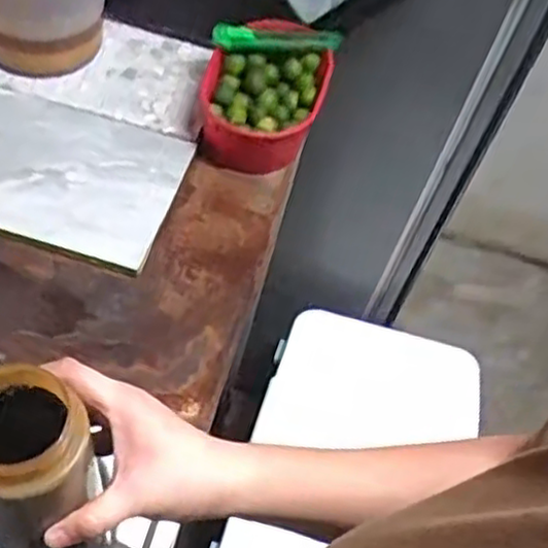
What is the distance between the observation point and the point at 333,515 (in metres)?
0.43

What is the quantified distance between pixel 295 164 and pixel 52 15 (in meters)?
0.31

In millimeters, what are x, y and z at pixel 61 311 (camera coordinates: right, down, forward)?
(-204, 35, 688)

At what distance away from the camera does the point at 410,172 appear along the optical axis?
1299 millimetres

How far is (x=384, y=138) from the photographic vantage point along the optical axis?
1.20 metres

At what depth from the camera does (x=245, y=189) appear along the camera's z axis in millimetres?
846

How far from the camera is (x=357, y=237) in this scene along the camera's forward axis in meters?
1.40

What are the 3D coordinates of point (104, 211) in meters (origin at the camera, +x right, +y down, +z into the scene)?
(-0.176, -0.062, 0.767)

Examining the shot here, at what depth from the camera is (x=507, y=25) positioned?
1050mm

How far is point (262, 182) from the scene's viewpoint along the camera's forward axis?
850 millimetres

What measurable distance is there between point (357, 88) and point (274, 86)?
0.19 m

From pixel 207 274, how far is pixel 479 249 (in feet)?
4.87

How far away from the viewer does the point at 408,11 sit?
0.93 m

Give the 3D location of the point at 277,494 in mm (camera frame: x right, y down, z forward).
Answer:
(3, 129, 420)

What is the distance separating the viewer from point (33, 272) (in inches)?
28.06
